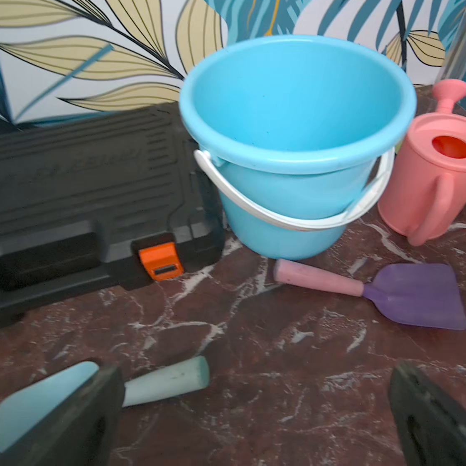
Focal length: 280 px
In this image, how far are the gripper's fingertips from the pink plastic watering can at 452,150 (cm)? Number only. 34.3
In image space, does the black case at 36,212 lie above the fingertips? yes
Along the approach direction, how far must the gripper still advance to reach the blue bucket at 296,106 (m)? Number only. 0.337
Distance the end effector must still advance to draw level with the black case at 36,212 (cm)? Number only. 22.6
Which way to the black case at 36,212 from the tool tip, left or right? left
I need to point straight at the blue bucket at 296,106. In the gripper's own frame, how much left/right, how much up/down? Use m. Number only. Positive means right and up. 0.056, 0.040
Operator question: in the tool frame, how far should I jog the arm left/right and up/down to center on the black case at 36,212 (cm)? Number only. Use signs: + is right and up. -25.2, -5.4
